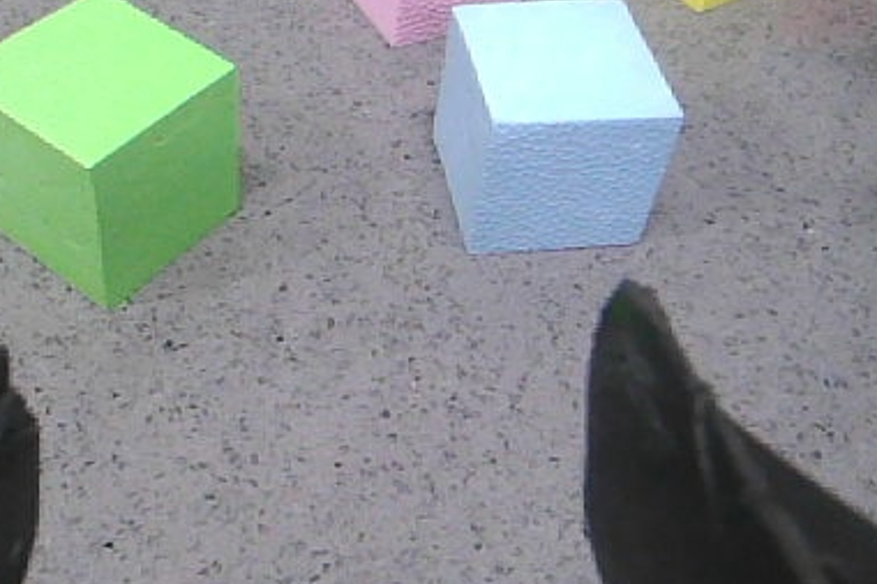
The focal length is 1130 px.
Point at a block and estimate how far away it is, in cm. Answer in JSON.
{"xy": [95, 114], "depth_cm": 32.0}
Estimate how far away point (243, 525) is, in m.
0.300
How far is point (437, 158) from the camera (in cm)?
40.6
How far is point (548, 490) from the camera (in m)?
0.312
